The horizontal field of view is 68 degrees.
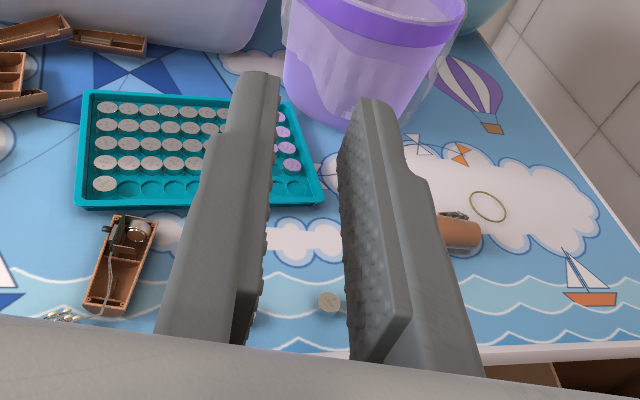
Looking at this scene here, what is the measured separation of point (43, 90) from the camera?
29.1cm

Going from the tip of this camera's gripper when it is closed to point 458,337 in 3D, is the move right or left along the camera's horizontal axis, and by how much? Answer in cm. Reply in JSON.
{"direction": "right", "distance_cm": 2.4}

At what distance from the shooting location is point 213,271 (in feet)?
0.227

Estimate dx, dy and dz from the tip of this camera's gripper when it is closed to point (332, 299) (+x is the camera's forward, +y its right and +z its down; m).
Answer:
(0.094, 0.009, 0.082)

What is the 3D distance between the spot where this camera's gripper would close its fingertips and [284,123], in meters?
0.187

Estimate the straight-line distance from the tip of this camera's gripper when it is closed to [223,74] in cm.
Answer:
23.1

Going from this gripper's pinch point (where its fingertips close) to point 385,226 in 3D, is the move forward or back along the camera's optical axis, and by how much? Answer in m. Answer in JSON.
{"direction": "back", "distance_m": 0.054}

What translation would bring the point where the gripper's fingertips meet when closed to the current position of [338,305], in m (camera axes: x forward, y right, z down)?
(0.093, 0.012, 0.085)

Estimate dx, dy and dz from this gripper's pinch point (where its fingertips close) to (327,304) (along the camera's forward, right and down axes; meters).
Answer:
(0.092, 0.007, 0.084)

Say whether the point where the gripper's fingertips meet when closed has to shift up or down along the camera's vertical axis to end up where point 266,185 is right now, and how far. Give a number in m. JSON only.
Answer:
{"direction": "down", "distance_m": 0.029}

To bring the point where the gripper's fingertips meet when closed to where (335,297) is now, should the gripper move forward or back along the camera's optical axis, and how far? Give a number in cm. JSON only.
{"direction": "forward", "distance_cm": 9.6}

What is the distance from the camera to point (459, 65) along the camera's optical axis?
1.554 feet

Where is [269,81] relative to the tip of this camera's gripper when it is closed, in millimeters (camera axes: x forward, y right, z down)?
(-24, -10, 2)

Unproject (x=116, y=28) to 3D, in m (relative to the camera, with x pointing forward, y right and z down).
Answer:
(0.334, -0.144, -0.121)

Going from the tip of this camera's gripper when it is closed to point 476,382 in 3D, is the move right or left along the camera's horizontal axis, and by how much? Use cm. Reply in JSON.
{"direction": "right", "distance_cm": 2.1}

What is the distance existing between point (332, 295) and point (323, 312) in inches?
0.41

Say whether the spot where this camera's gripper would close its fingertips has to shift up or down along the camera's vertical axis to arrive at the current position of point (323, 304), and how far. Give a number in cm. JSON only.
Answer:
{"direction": "down", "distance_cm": 8.4}

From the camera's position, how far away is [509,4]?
1012mm
